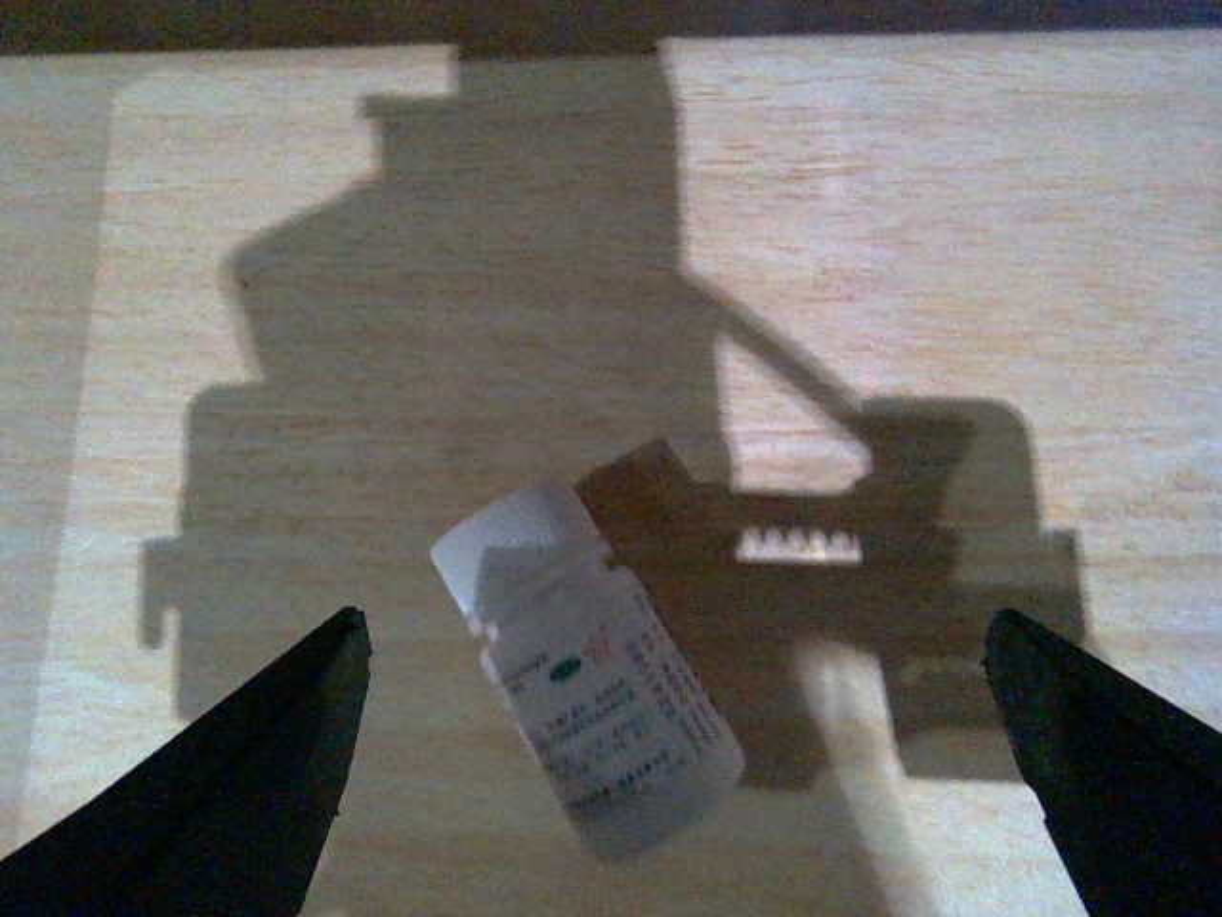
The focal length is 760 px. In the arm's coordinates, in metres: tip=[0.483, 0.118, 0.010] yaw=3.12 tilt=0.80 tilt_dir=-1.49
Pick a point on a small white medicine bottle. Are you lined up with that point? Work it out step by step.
Small white medicine bottle: pixel (585, 669)
Where the gripper would land if it went straight down: (673, 642)
Gap right in the image ≈ -0.013 m
Gap up in the image ≈ -0.004 m
Image right, in the arm's axes = (cos(yaw), sin(yaw)) = (cos(3.12), sin(3.12)) = (-1.000, 0.022)
Image up, in the arm's axes = (-sin(yaw), cos(yaw)) = (-0.022, -1.000)
Move = gap right · image right + gap up · image up = -0.013 · (-1.000, 0.022) + (-0.004) · (-0.022, -1.000) = (0.013, 0.004) m
New position = tip + move = (0.483, 0.118) + (0.013, 0.004) = (0.496, 0.122) m
Length of the move = √(0.013² + 0.004²) = 0.014 m
Lined up (within 0.02 m)? 0.014 < 0.02, so yes
